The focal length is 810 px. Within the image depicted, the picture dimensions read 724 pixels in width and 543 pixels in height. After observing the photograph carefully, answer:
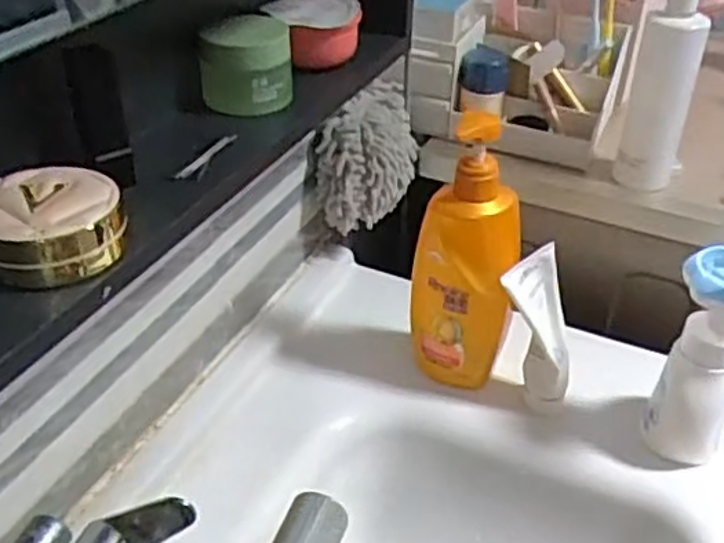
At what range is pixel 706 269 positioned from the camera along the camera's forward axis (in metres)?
0.632

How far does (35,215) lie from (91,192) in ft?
0.107

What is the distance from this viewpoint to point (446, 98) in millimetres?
881

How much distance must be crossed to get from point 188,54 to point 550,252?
1.143 ft

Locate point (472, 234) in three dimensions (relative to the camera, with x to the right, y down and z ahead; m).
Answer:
(0.091, -0.030, 0.669)

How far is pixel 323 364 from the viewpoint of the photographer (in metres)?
0.806

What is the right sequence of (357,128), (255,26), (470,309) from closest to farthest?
(255,26) → (470,309) → (357,128)

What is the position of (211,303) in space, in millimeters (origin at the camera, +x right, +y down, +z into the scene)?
(-132, 29, 723)

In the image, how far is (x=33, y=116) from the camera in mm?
444

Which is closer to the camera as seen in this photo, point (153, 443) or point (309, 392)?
point (153, 443)

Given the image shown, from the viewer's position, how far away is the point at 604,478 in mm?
702

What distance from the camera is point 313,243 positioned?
2.882ft

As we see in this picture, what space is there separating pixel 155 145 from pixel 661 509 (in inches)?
19.82

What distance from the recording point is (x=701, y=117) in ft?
3.207

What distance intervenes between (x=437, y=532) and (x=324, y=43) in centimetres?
44.5

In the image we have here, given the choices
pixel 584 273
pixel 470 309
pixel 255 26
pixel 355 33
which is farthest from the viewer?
pixel 584 273

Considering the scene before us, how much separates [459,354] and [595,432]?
0.461ft

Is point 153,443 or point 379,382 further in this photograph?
point 379,382

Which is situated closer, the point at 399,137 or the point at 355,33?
the point at 355,33

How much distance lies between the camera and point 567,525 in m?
0.711

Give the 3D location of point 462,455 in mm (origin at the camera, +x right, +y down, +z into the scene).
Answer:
(92, 168, 738)

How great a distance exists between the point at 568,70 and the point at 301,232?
0.355 meters

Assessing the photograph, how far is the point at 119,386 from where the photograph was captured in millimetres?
631
